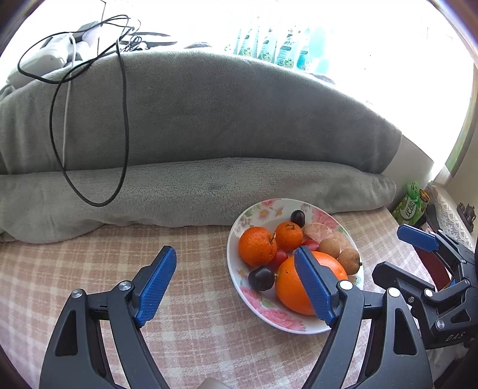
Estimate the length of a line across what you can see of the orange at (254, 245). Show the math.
Real size ≈ 3.8 cm
Edges: (238, 249), (275, 242)
Size in the image = √((275 − 238)² + (249 − 242)²) = 38 px
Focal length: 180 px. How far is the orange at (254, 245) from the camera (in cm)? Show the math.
Depth = focal length × real size / size in the image = 180 × 3.8 / 38 = 18.0 cm
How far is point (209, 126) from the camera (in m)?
0.20
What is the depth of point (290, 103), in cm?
19.7
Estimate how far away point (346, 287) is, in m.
0.07
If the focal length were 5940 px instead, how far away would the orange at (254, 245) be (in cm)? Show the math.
Depth = focal length × real size / size in the image = 5940 × 3.8 / 38 = 594.0 cm
